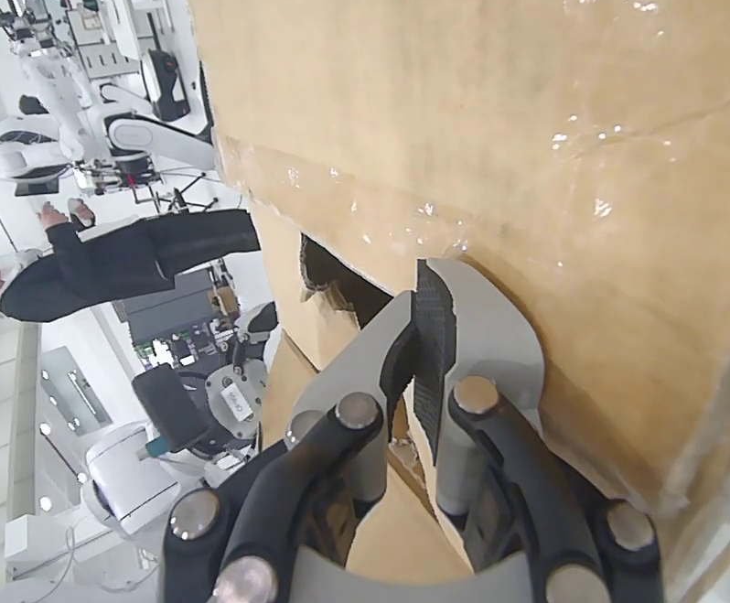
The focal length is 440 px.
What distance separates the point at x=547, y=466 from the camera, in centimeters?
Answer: 7 cm.
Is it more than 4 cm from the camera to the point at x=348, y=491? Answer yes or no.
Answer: Yes.
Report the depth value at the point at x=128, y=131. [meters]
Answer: 1.93 m.
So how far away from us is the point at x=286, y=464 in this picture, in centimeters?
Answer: 8 cm.
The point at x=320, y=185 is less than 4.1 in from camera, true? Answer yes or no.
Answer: No.
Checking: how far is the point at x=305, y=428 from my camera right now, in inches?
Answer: 3 in.
